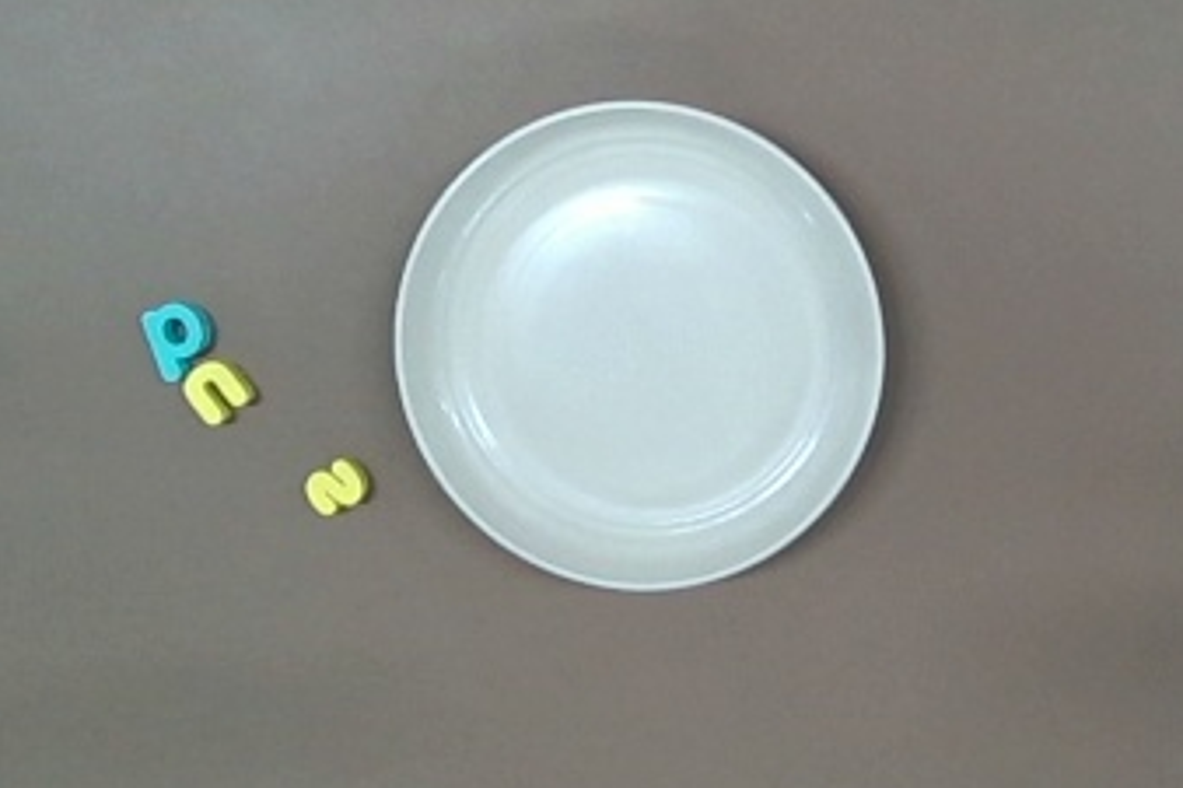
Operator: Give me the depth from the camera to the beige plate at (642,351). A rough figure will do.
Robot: 567 millimetres.
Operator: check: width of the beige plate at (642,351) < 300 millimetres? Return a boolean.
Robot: True
